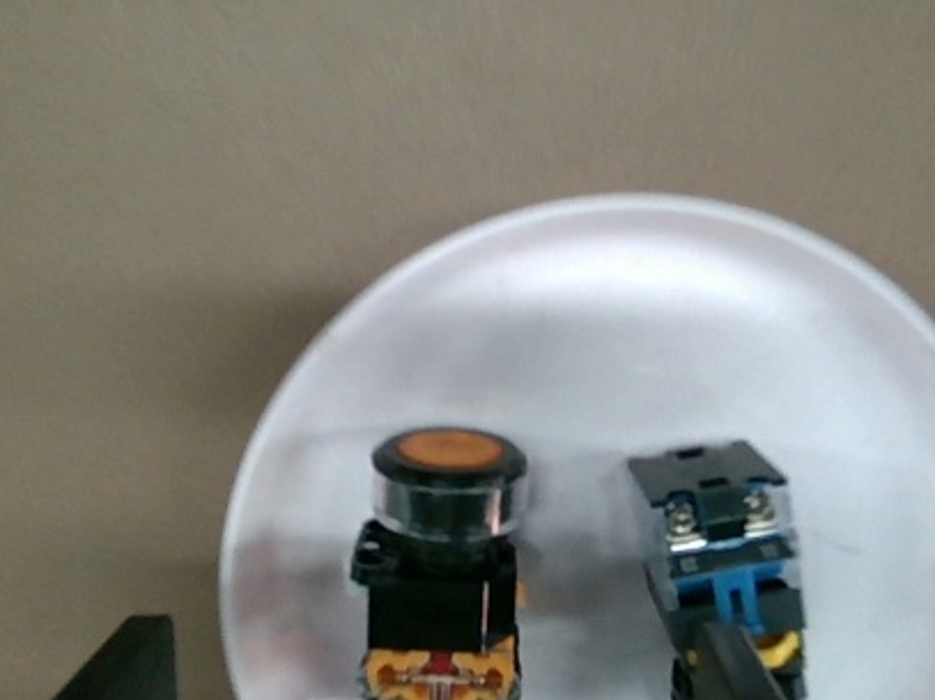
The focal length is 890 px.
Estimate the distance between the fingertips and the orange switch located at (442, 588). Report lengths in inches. around 1 inch
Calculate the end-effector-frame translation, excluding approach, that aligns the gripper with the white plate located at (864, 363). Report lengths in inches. 4 inches to the right, then 2 inches up
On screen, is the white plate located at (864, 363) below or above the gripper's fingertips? above
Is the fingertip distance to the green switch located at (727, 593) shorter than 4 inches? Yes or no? yes
